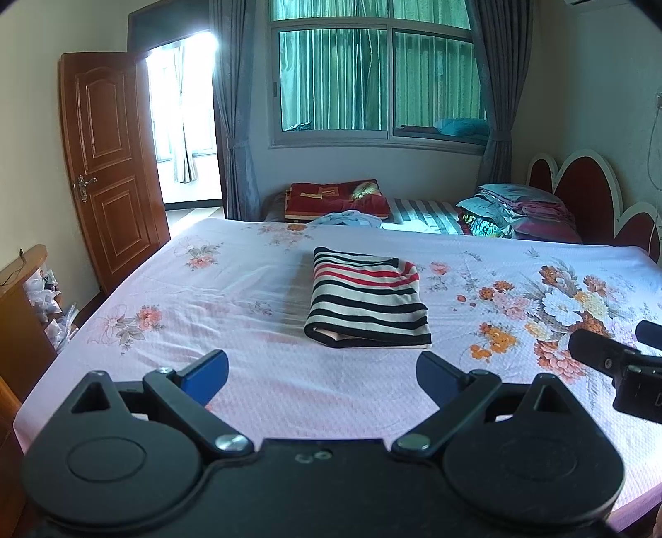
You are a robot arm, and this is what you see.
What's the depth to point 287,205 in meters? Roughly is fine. 1.8
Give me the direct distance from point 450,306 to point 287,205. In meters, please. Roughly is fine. 1.4
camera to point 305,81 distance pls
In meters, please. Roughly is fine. 2.0
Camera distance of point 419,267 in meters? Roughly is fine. 0.7
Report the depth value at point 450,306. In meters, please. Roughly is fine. 0.6
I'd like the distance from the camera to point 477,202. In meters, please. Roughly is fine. 1.7
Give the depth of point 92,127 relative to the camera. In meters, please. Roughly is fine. 1.6
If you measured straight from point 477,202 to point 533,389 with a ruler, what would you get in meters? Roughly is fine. 1.8
